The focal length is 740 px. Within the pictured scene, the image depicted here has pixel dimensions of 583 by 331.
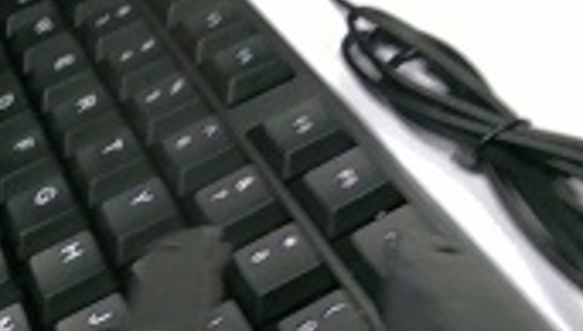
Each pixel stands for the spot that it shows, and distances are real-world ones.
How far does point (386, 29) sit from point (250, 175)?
71 millimetres

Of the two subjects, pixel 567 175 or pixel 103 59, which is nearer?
pixel 567 175

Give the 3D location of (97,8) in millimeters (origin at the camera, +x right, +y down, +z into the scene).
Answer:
(-56, -45, 215)

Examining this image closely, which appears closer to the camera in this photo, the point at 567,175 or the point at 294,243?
the point at 294,243

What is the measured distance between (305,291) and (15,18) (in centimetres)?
12.9

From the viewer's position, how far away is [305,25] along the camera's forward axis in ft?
0.758

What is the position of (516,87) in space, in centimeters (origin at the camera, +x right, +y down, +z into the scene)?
(5.9, -2.0, 20.4)

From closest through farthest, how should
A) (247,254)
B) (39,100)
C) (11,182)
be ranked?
(247,254), (11,182), (39,100)

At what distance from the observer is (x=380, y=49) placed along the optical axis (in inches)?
8.40

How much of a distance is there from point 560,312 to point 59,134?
0.403 ft

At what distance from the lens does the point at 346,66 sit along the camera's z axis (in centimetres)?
21.6

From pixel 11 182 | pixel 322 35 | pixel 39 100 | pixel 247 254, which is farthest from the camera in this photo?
pixel 322 35

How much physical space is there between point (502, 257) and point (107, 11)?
12.5 cm

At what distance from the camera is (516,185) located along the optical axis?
0.173m

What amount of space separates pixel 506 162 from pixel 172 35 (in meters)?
0.092

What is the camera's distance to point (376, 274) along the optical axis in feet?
0.468

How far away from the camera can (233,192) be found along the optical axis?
0.527 feet

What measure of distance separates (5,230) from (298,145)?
7.1cm

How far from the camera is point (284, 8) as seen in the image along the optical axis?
23.8cm

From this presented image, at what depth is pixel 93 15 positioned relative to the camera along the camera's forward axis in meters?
0.210

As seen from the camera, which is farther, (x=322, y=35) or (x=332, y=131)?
(x=322, y=35)

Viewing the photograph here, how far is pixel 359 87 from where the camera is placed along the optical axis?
0.209m

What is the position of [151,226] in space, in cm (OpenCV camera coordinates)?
(-3.0, 1.3, 15.7)
